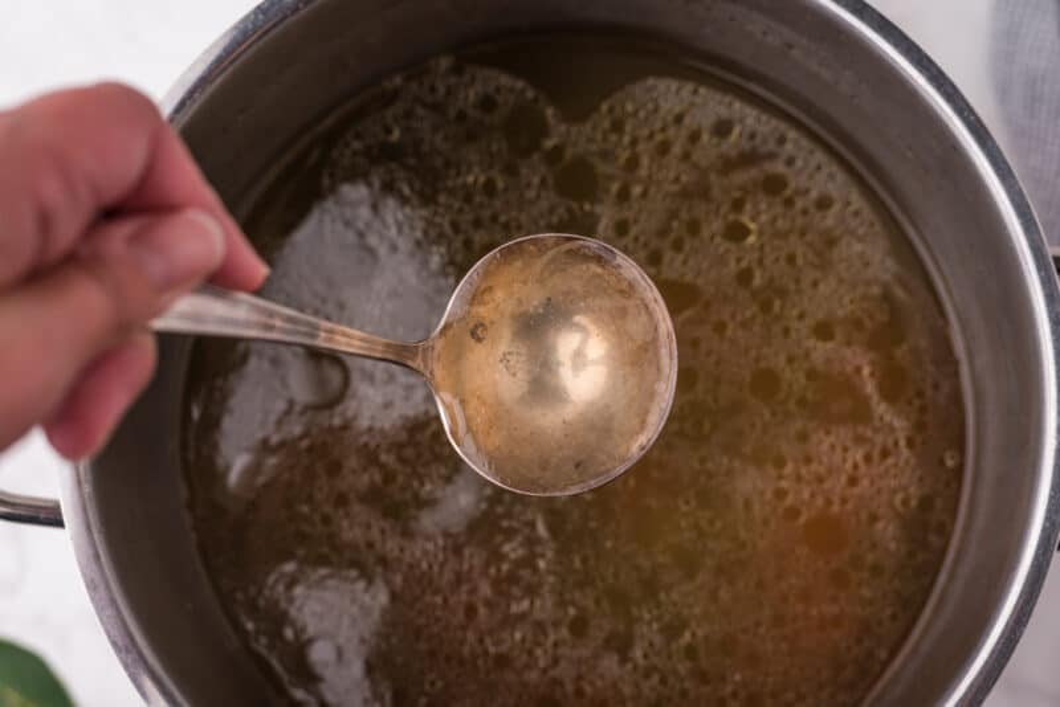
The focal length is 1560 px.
How wide do my fingers need to spread to hold the metal ladle at pixel [510, 358]? 70 millimeters
Taking depth into account, what's the distance between the ladle handle at pixel [276, 327] and the metal ladle at pixel [510, 358]? 91 millimeters
